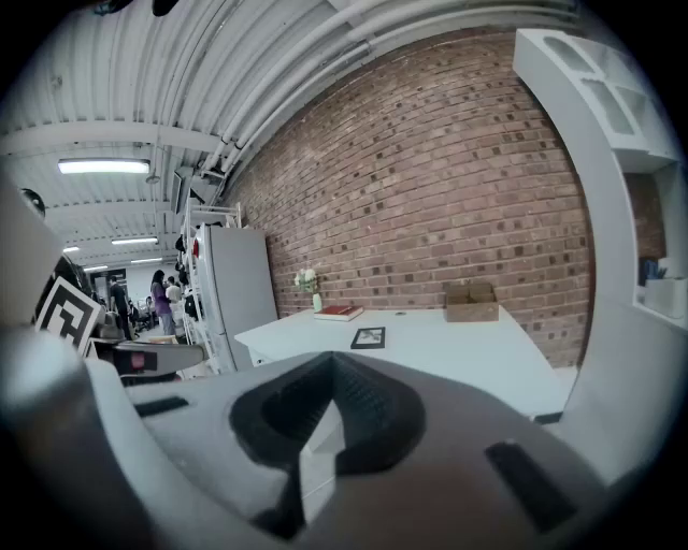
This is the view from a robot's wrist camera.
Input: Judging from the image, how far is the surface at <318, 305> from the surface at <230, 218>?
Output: around 103.6 centimeters
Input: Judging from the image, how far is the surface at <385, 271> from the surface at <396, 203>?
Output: around 36.4 centimeters
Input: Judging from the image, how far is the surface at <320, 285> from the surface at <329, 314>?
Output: around 31.4 centimeters
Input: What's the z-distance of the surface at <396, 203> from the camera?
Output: around 77.5 centimeters
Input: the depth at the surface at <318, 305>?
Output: around 106.8 centimeters
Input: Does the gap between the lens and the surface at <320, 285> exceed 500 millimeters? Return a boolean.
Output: true
